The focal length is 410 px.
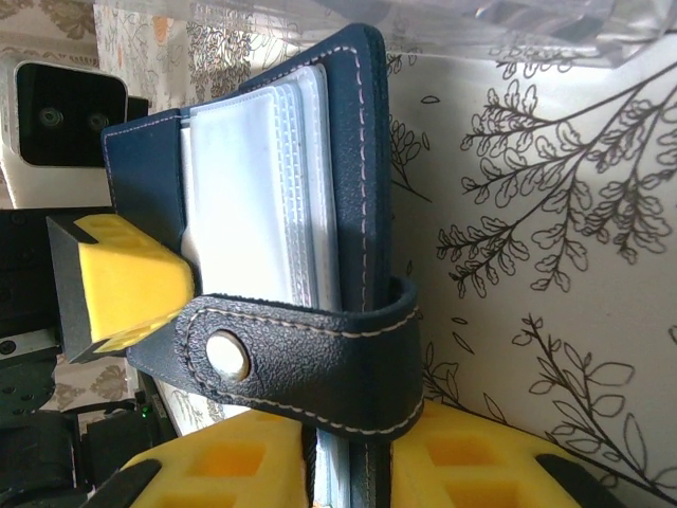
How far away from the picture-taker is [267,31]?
136 millimetres

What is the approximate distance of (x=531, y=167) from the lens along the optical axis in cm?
6.6

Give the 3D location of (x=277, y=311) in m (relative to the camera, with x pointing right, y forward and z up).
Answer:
(-0.009, 0.061, -0.009)

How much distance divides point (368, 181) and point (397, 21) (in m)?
0.041

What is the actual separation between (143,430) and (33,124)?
1.043 ft

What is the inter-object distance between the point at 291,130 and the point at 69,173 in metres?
0.153

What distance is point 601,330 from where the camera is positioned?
60 mm

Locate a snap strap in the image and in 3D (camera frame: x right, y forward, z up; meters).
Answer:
(307, 365), at (-0.005, 0.061, -0.016)

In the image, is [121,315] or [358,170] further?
[121,315]

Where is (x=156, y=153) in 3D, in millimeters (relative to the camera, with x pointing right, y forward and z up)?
(-63, 138, 34)

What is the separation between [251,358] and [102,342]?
108 millimetres

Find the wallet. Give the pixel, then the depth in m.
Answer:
(360,159), 0.070 m

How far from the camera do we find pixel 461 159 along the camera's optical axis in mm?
78

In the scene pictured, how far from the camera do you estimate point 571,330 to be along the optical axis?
0.210 ft

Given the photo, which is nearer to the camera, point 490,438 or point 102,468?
point 490,438

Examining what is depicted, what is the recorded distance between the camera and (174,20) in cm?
22.4

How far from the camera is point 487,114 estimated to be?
72 millimetres

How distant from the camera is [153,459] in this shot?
63 mm

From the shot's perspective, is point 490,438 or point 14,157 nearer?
point 490,438
